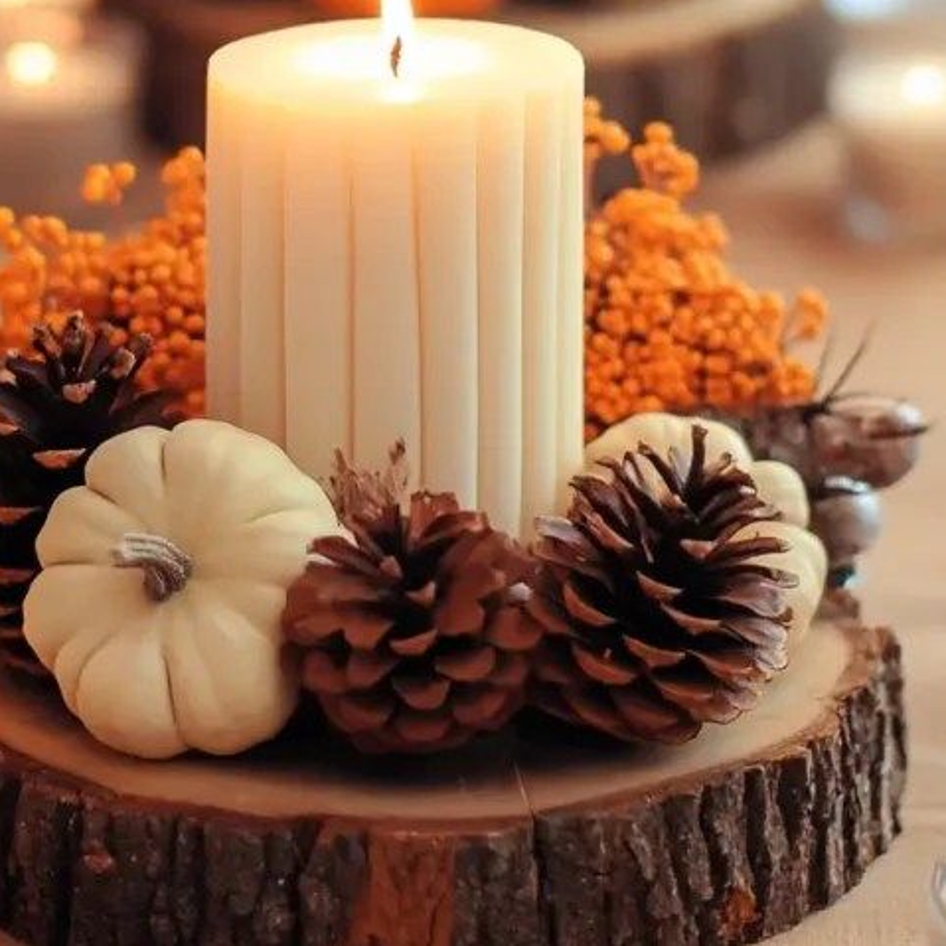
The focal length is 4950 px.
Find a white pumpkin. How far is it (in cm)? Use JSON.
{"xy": [174, 587], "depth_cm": 113.8}
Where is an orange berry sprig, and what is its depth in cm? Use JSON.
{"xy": [678, 299], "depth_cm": 124.8}
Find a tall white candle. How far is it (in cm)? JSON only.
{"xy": [401, 249], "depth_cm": 115.3}
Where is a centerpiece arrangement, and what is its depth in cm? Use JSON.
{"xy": [390, 550], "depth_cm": 112.8}
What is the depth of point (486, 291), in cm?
116.1
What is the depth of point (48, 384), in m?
1.19
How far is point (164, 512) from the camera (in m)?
1.14
